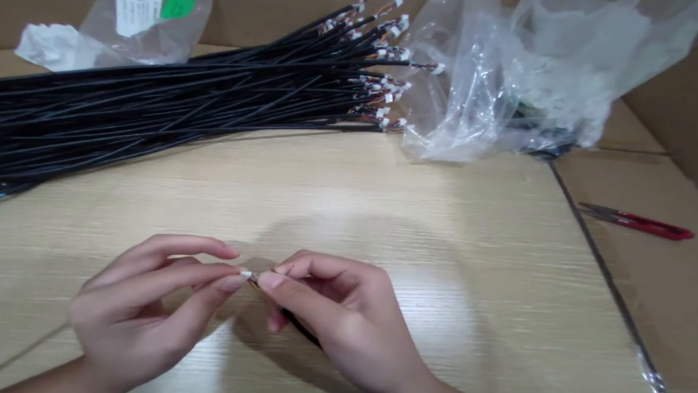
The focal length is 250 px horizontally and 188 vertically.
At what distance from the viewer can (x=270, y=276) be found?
132 millimetres

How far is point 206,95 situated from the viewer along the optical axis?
0.251m

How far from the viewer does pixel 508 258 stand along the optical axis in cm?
29.3

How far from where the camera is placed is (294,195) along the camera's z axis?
0.265m

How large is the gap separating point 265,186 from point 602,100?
40.6 cm

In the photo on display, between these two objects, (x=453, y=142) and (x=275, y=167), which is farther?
(x=453, y=142)

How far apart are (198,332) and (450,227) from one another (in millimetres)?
267

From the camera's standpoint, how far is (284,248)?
22.8 centimetres

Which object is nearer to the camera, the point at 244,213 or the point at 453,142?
the point at 244,213

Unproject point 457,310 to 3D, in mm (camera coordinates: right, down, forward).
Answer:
(95, 137, 241)

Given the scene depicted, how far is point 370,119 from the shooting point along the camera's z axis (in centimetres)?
36.0

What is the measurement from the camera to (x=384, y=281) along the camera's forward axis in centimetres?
14.3

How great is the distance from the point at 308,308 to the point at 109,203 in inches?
9.54

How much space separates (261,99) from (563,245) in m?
0.384

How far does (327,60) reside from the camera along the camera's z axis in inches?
12.13

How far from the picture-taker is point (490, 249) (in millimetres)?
294

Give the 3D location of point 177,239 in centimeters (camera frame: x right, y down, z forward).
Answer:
(-9.2, 3.0, 11.5)

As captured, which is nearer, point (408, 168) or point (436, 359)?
point (436, 359)

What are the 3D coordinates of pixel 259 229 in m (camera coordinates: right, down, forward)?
(-0.087, 0.043, 0.232)

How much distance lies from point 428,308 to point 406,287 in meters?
0.029

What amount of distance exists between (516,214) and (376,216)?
0.530 ft
